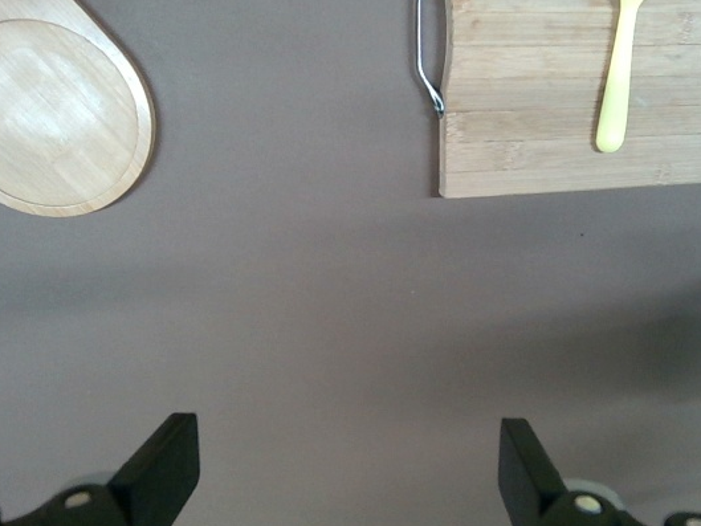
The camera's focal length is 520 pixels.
> Compare the depth of the surface at 599,436 and the surface at 139,208; which is closer to the camera?
The surface at 139,208
> What distance is the surface at 337,4 from the camera at? Answer in inches.
13.9 inches
> How far away from the viewer does the surface at 8,11 sit? Answer in inches.
12.9 inches
> What's the camera's distance to the surface at 457,153? Answer in inches.
14.9 inches
> Find the distance between the surface at 337,4 and the surface at 457,153. Answer in inches.
5.3 inches
> Quick one: depth of the surface at 290,1? Answer in inches.
13.7 inches
